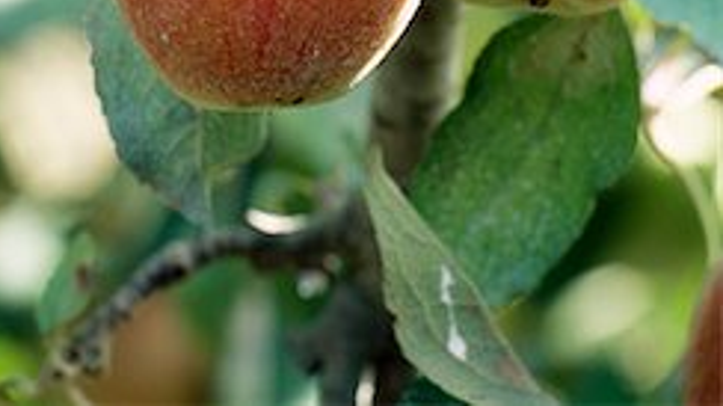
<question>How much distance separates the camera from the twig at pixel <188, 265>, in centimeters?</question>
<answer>101.7 centimeters</answer>
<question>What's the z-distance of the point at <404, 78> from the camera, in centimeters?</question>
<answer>96.5 centimeters</answer>
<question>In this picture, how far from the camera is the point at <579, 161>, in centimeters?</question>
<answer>94.4 centimeters</answer>
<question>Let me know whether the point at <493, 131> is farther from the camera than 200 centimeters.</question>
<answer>no</answer>
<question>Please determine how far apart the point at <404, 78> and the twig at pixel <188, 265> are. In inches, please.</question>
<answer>3.4 inches</answer>
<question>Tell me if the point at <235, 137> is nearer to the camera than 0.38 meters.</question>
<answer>no</answer>
